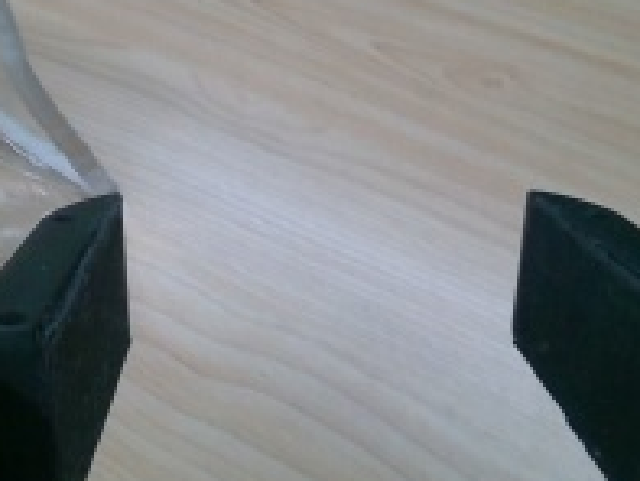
Looking through the camera, the surface at <501, 407> is about 10.3 inches away.
The straight-line distance between the surface at <66, 95> and the surface at <297, 63> is 4.6 inches.
Between the surface at <459, 40> and the surface at <313, 320>, the one lying at greater depth is the surface at <459, 40>.
The surface at <17, 336> has a depth from the camera of 2.6 inches.
Between the surface at <586, 281> and the surface at <66, 95>, the object deeper in the scene is the surface at <66, 95>.
A string stretched from the surface at <17, 336> to the surface at <586, 281> would measure 2.5 inches.
From the lens, the surface at <297, 63> is about 13.8 inches away.
